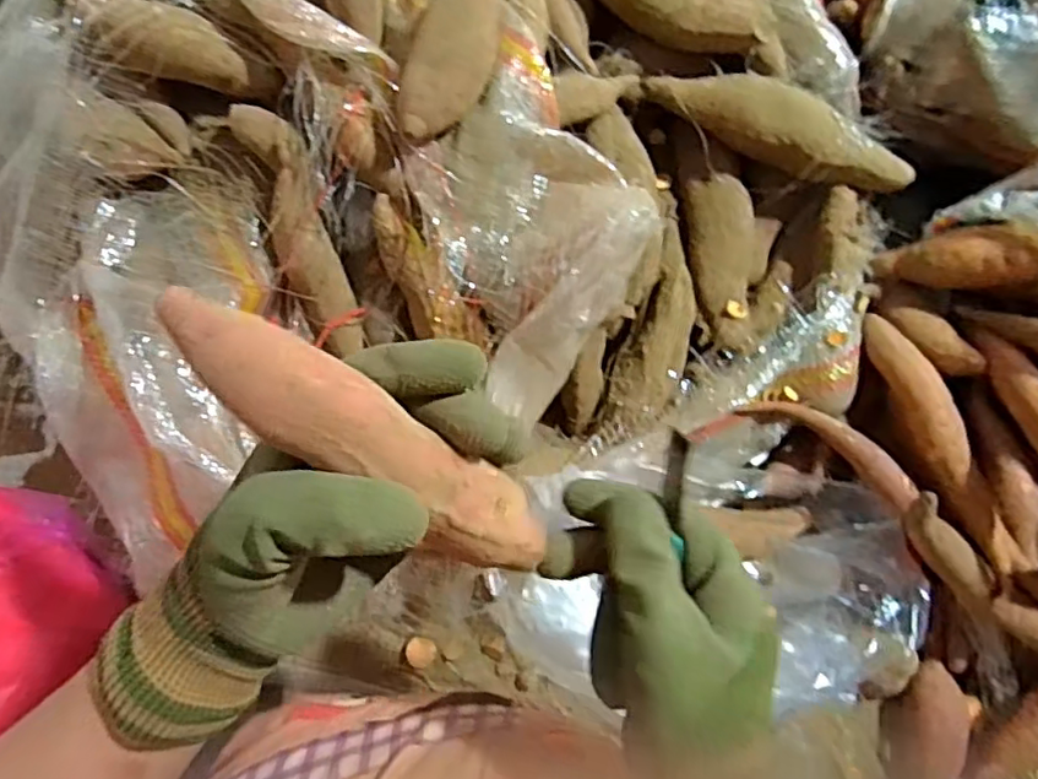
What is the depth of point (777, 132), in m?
0.516
